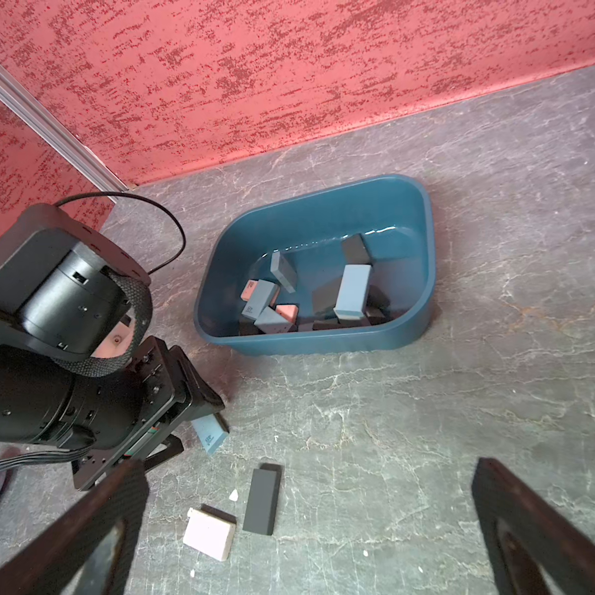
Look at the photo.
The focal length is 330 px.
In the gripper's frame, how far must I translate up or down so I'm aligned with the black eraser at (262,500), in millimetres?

In the end effector's frame, the vertical correction needed to align with the black eraser at (262,500) is 187 millimetres down.

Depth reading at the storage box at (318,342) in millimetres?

295 millimetres, roughly.

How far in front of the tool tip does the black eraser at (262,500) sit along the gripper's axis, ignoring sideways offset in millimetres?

About 118 millimetres, forward only.

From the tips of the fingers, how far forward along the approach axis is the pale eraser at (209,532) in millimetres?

108 millimetres.

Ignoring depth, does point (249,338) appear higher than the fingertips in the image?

Yes.

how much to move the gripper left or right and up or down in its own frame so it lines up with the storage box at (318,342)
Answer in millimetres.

To center the storage box at (318,342) on the tool axis, the gripper moves 6 millimetres to the right and 81 millimetres down.

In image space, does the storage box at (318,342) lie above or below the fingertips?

In the image, the storage box at (318,342) is above the fingertips.

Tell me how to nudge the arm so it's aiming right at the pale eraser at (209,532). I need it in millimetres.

Just 87 millimetres to the left and 215 millimetres down.

